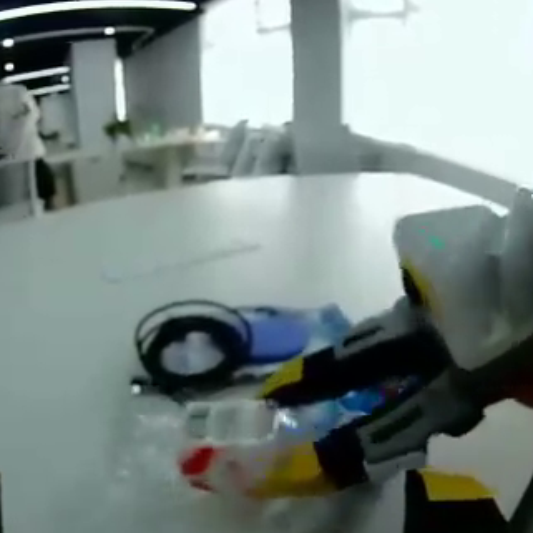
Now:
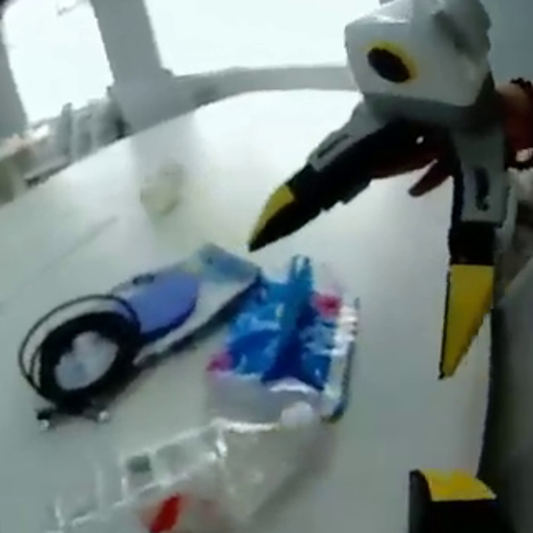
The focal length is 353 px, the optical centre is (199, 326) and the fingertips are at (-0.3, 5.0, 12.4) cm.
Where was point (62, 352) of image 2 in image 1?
[174, 339]
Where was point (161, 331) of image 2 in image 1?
[267, 359]
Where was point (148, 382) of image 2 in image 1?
[238, 395]
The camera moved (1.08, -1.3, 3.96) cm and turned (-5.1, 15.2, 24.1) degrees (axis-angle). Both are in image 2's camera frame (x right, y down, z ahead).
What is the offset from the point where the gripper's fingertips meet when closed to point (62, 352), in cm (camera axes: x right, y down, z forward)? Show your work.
Same point in image 1: (174, 339)
Lens distortion: too large to triangulate
Depth ~ 32.1 cm
Right of the camera ~ -13.2 cm
Down from the camera ~ 2.6 cm
From the fingertips = (right, down, depth) - fingertips = (-13.2, 2.6, 32.1) - (-0.3, 5.0, 12.4) = (-12.9, -2.4, 19.7) cm
Would the fingertips close on that exact spot? no
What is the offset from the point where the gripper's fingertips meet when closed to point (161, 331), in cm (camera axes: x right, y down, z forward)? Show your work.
Same point in image 1: (267, 359)
Lens distortion: small
Corrected for the turn = (267, 359) rotated by (5.1, -15.2, -24.1) degrees = (176, 317)
Parallax in x = 176 - 161 = 15 px
Pixels from centre = 176 - 199 = -23 px
Depth = (focal length * move right - pixels from centre * move ahead) / parallax = (353 * 1.08 - (-23) * 3.96) / 15 = (381.24 - (-91.08)) / 15 = 472.32 / 15 = 31.5 cm
Right of the camera = (x - centre x) * depth / focal length = (161 - 199) * 31.5 / 353 = -3.4 cm
Down from the camera = (y - centre y) * depth / focal length = (331 - 326) * 31.5 / 353 = 0.4 cm
From the fingertips = (right, down, depth) - fingertips = (-3.4, 0.4, 31.5) - (-0.3, 5.0, 12.4) = (-3.1, -4.6, 19.1) cm
Would the fingertips close on that exact spot? no
